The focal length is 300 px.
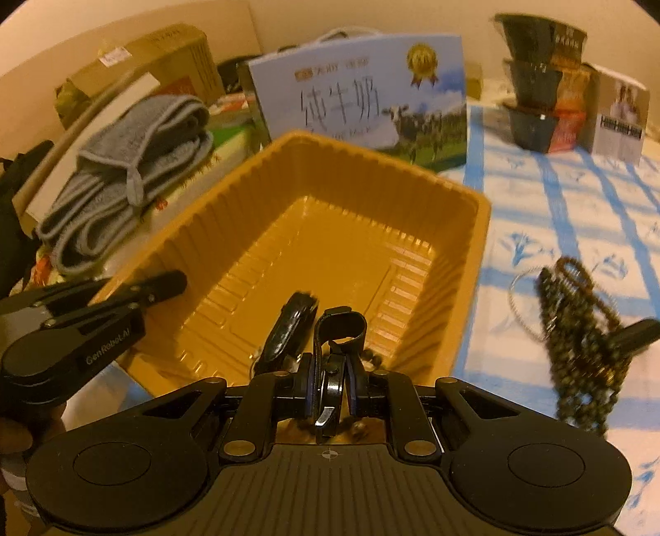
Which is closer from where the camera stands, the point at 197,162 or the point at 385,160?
the point at 385,160

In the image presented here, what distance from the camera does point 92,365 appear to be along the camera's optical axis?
0.369 feet

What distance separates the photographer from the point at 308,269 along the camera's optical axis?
0.271 meters

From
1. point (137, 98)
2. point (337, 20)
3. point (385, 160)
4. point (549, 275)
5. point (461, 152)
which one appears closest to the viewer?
point (549, 275)

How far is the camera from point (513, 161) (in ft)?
1.311

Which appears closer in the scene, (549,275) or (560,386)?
(560,386)

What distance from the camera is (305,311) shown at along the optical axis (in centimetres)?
19.9

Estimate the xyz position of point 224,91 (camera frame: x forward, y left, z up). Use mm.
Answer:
(750, 312, 579)

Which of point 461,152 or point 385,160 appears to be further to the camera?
point 461,152

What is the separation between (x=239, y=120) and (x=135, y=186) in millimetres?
301

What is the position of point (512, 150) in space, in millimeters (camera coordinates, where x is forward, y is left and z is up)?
(428, -319, 234)

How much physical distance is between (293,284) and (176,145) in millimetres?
237

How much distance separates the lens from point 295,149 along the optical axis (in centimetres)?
29.1

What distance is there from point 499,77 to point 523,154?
717mm

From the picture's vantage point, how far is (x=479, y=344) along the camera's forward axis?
0.210 meters

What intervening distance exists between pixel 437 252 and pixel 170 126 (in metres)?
0.322

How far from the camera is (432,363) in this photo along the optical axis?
15.6 cm

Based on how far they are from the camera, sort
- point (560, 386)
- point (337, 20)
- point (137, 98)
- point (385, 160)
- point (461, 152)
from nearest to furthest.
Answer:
1. point (560, 386)
2. point (385, 160)
3. point (137, 98)
4. point (461, 152)
5. point (337, 20)

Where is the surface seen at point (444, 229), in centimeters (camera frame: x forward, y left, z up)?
(27.8, -11.1, 5.3)

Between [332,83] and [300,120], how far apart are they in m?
0.054

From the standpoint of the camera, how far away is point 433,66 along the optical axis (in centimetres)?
29.3

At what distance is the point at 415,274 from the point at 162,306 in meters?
0.215

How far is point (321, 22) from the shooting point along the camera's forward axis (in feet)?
2.937
